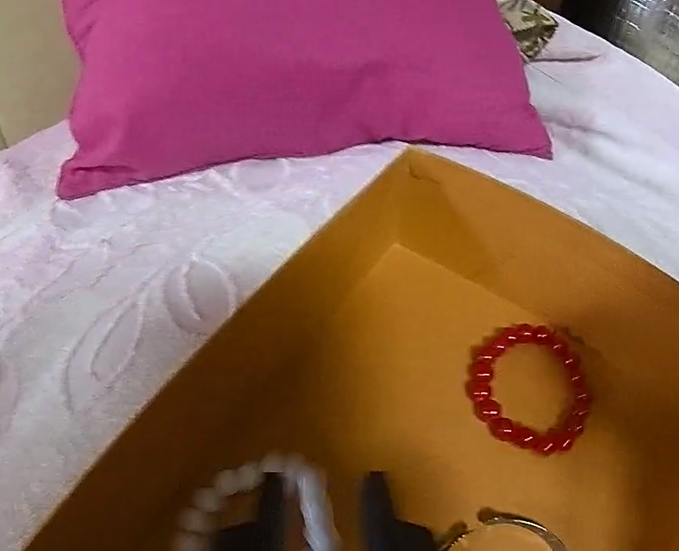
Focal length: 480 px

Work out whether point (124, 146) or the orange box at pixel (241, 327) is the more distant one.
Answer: Point (124, 146)
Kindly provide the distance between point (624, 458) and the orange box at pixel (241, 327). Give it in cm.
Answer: 17.0 cm
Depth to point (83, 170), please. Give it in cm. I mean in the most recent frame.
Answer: 26.8 cm
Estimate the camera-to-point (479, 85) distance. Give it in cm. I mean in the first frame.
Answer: 34.1 cm
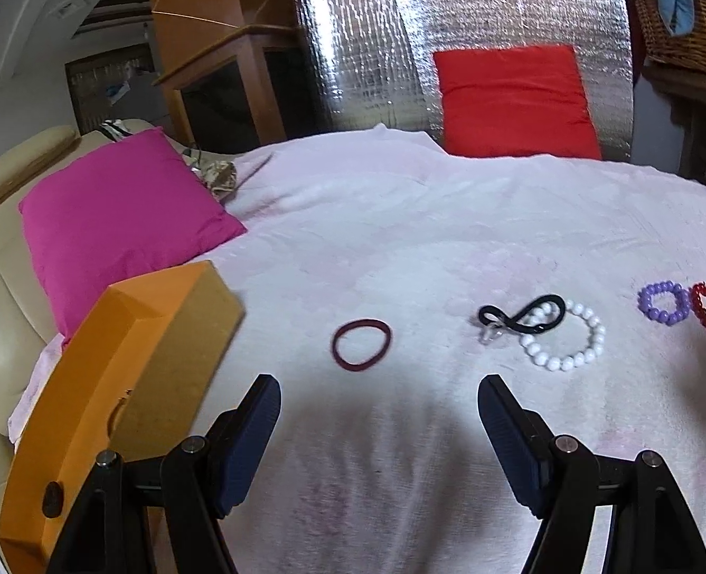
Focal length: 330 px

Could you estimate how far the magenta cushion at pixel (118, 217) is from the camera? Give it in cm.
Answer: 41.8 cm
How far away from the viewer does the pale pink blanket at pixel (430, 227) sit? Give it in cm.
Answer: 36.1 cm
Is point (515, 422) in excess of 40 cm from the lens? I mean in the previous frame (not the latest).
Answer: Nope
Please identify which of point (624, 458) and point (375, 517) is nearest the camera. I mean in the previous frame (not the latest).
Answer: Point (375, 517)
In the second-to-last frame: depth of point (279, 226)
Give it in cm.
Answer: 26.3 cm
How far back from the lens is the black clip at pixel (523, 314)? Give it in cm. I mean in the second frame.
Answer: 21.4 cm
